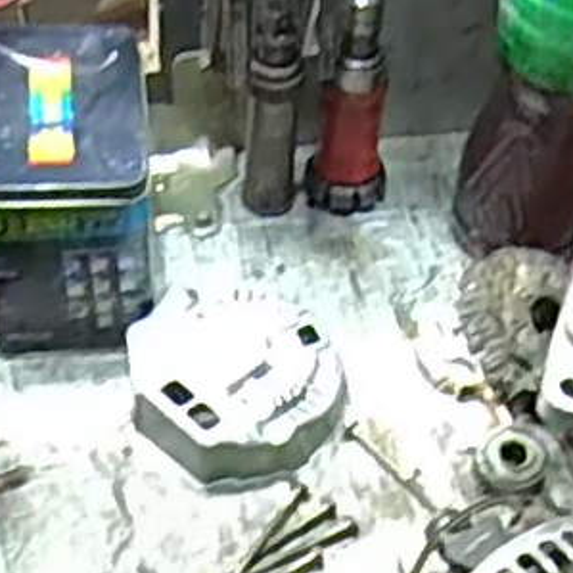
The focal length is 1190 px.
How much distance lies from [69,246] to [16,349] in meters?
0.09

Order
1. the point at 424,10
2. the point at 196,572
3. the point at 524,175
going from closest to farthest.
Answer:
1. the point at 196,572
2. the point at 524,175
3. the point at 424,10

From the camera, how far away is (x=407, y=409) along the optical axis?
0.64 metres

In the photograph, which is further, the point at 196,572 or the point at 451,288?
the point at 451,288

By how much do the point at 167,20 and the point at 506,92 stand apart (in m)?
0.20

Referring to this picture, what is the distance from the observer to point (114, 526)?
0.59 metres

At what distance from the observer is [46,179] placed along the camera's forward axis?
0.57 m

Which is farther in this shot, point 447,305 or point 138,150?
point 447,305

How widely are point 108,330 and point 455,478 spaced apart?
0.20 m

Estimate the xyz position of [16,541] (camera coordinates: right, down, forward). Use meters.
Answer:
(-0.133, 0.125, 0.578)

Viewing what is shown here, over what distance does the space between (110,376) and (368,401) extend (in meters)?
0.14

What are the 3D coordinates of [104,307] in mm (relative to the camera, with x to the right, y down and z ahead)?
(-97, 11, 634)

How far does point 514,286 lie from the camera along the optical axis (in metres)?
0.65

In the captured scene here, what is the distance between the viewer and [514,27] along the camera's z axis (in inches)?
23.79

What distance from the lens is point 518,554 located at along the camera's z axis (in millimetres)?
456

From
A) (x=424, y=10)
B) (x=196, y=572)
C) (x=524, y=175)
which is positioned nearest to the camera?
(x=196, y=572)

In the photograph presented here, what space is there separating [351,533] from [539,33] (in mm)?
262

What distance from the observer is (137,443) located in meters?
0.62

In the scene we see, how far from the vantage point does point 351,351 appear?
66.6 centimetres

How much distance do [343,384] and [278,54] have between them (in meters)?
0.18

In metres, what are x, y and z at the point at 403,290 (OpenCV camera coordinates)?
(0.069, 0.002, 0.701)

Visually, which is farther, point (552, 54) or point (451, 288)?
point (451, 288)

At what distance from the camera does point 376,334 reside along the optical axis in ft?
2.21
